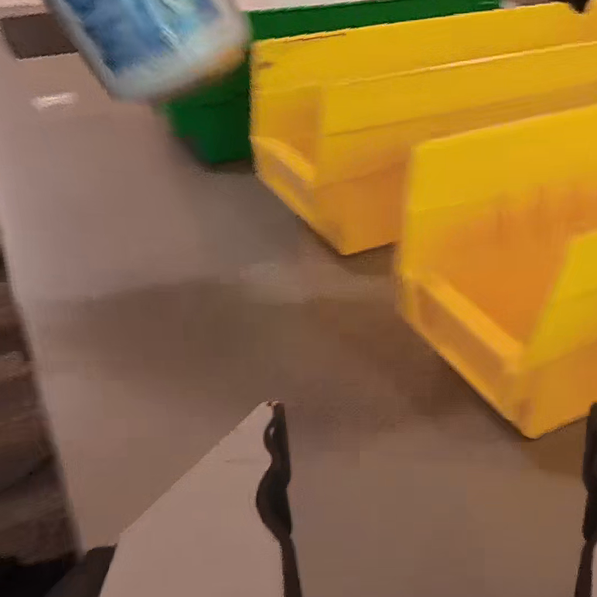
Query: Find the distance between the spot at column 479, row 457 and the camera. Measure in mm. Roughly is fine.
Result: 261 mm, roughly.
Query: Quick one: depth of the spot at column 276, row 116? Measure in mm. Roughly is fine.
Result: Its depth is about 467 mm.
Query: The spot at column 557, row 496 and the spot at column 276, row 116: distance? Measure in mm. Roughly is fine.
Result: ~321 mm
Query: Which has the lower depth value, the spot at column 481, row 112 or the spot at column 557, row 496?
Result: Pretty sure it's the spot at column 557, row 496.
